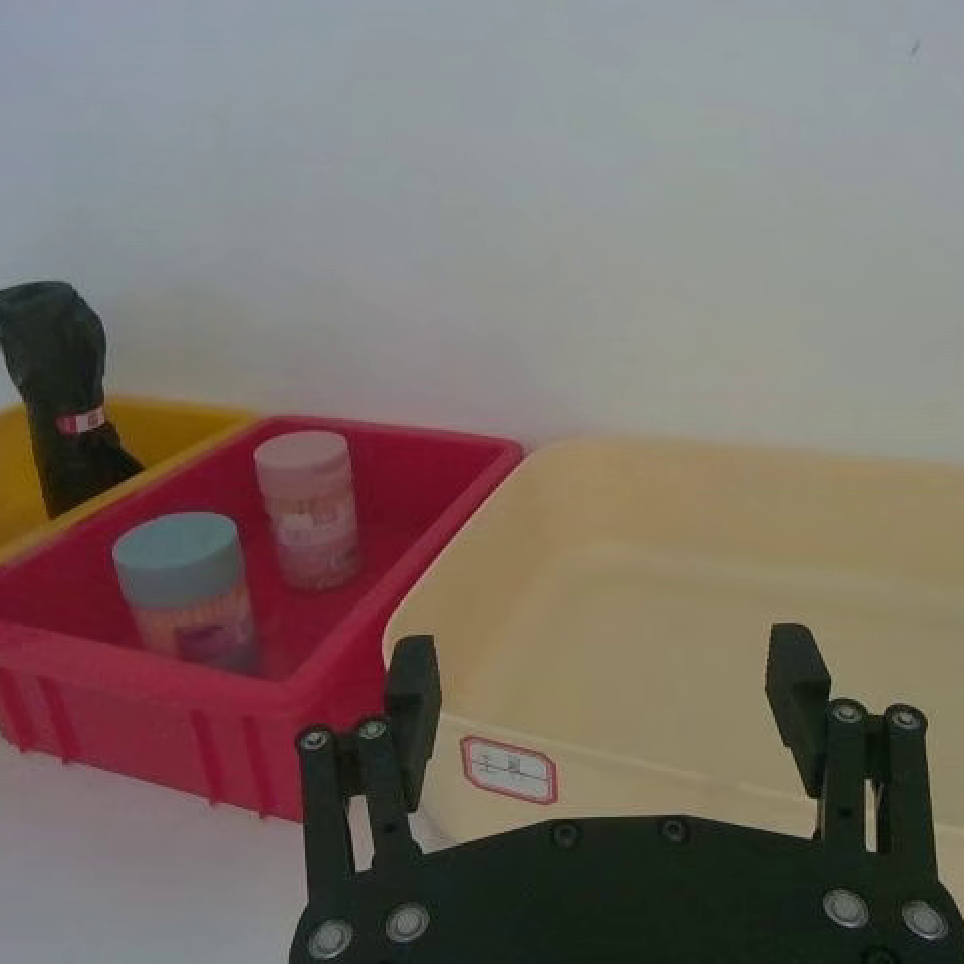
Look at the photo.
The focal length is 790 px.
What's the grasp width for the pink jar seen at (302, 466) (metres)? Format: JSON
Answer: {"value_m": 0.043}
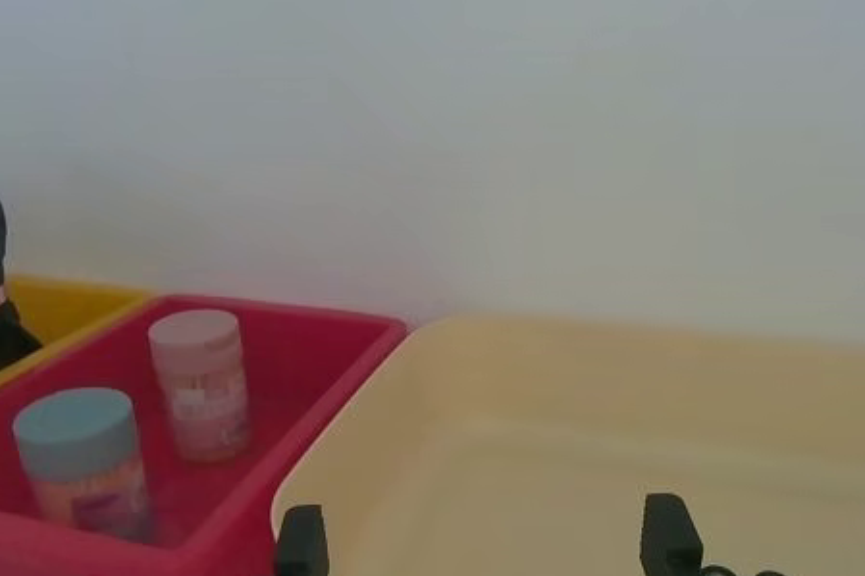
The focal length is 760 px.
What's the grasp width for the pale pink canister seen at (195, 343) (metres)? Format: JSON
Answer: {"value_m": 0.043}
